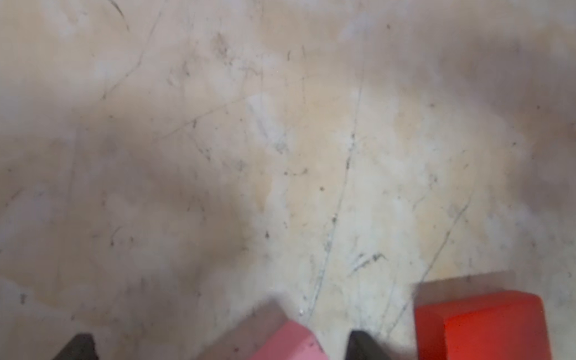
1. Need depth of the surface at 501,99 from the camera. Tell me briefly.
Somewhere near 0.214 metres.
2. Where along the depth axis is the surface at 151,21, counting from the camera? Tell me briefly.
Looks like 0.119 metres.
3. distance from camera to the surface at 206,256? Tell me briefly.
Looks like 0.125 metres.
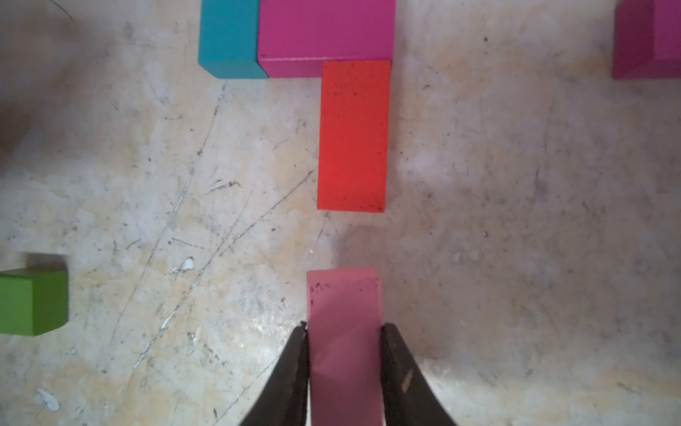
4. Need depth of the red-orange block at 351,137 from the camera. Tell me briefly.
Somewhere near 0.102 metres.
5. Where along the depth axis is the teal block at 229,40, counting from the camera? Tell me briefly.
Looks like 0.109 metres.
6. distance from camera to the surface at 522,203? Tell me briefly.
Looks like 0.108 metres.
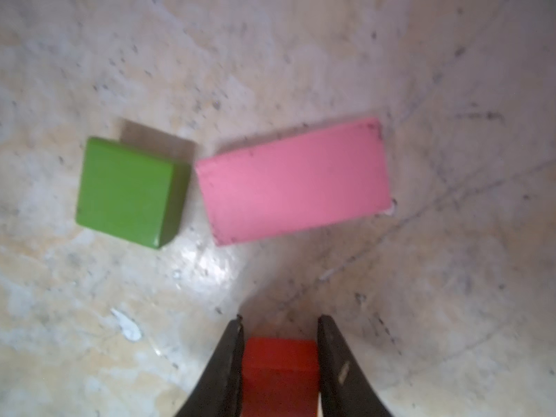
7. Need depth of the green block at 127,190 from the camera. Tell me briefly.
Somewhere near 0.076 metres.
8. Where along the depth axis is the red block at 279,360, counting from the camera? Tell me briefly.
Looks like 0.083 metres.
9. distance from camera to the pink block at 296,180? Tell me briefly.
Looks like 0.073 metres.
